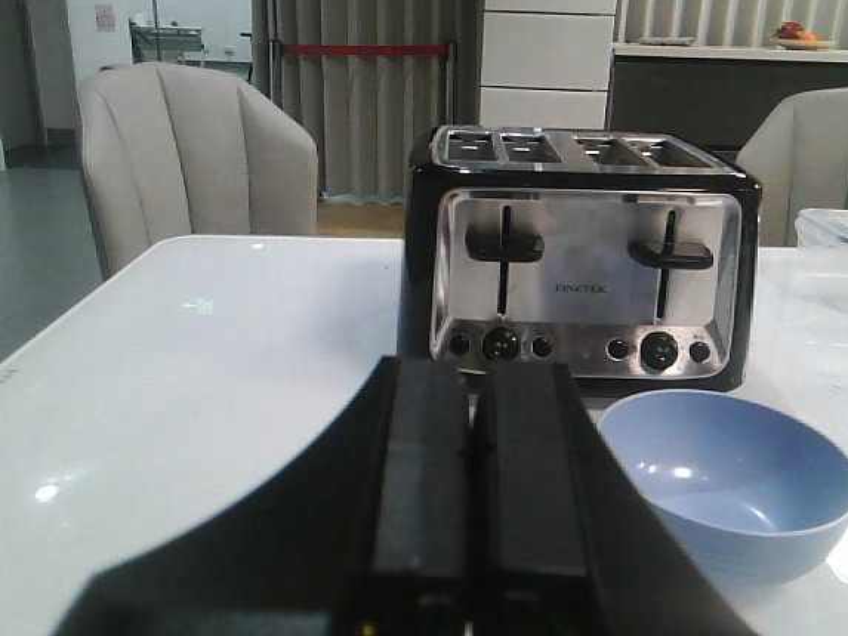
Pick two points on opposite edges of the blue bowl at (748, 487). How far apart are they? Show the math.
Real span ≈ 12.9 cm
Edge pixels: (676, 389), (814, 566)
Apparent span = √((814 − 676)² + (566 − 389)²) = 224 px
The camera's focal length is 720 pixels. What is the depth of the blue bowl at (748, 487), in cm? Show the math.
Distance = focal length × real span / apparent span = 720 × 12.9 / 224 = 41.5 cm
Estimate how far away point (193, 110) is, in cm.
149.6
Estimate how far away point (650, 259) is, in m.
0.487
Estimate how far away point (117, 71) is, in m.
1.393
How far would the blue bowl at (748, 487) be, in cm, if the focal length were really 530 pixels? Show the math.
Distance = focal length × real span / apparent span = 530 × 12.9 / 224 = 30.5 cm
